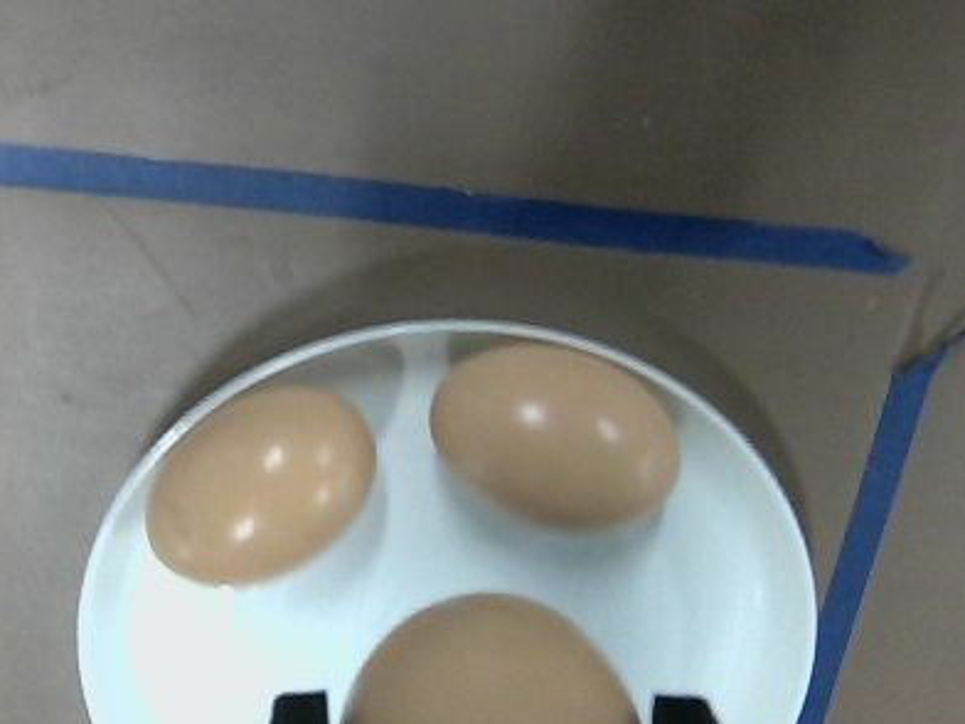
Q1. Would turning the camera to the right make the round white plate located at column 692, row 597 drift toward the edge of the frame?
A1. No

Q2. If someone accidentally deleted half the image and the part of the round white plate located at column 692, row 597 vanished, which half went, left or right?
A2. Right

